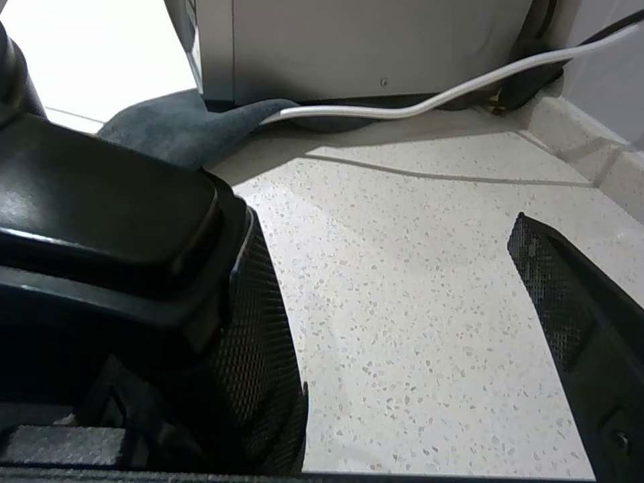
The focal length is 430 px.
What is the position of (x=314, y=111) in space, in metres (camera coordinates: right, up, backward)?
(-0.007, 0.117, -0.389)

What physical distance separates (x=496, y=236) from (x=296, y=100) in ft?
0.752

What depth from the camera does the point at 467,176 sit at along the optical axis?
1.360 ft

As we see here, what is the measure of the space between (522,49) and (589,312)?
491mm

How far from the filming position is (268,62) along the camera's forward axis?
0.393 metres

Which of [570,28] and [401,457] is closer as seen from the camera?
[401,457]

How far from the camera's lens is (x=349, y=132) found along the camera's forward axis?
17.66 inches

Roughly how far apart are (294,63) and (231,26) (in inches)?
2.60

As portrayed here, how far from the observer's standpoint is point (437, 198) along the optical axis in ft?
1.266

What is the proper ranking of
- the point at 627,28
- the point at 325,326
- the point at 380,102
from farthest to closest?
the point at 380,102, the point at 627,28, the point at 325,326

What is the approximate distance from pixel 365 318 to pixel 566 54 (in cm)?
26.3

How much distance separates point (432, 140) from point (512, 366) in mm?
263

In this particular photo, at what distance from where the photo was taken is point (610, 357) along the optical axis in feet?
0.251

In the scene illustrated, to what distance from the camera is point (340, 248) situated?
32.6 cm

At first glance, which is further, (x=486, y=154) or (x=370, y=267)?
(x=486, y=154)

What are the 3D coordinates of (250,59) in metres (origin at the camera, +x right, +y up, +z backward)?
(-0.063, 0.161, -0.384)

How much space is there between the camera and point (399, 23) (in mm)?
410

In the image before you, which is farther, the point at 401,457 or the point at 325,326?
the point at 325,326

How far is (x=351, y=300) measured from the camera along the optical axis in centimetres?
29.1

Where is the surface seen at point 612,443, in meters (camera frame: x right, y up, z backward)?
(0.051, -0.035, -0.075)

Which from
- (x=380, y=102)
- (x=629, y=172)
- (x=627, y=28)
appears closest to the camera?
(x=627, y=28)

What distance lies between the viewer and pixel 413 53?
43.9cm

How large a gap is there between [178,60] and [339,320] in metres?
0.401
